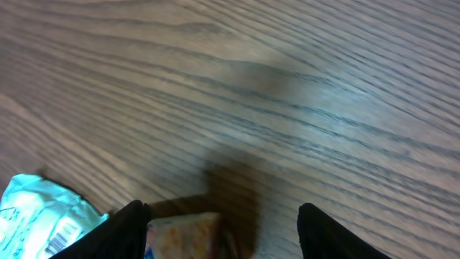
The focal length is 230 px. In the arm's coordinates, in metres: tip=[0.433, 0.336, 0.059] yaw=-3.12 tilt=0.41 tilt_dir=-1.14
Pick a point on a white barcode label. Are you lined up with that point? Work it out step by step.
White barcode label: pixel (67, 230)
Spot straight below the gripper: (244, 174)
Error right in the image ~ -0.123 m
Error up in the image ~ -0.042 m
Image right, in the arm's axes = (cos(yaw), sin(yaw)) = (cos(-3.12), sin(-3.12)) = (-1.000, -0.022)
Image up, in the arm's axes = (-sin(yaw), cos(yaw)) = (0.022, -1.000)
Move = error right * image right + error up * image up = -0.123 * (-1.000, -0.022) + (-0.042) * (0.022, -1.000) = (0.122, 0.045) m
New position = tip + move = (0.433, 0.336) + (0.122, 0.045) = (0.555, 0.381) m
Length of the move = sqrt(0.122**2 + 0.045**2) = 0.130 m
Lined up (within 0.02 m)? 0.130 >= 0.02, so no
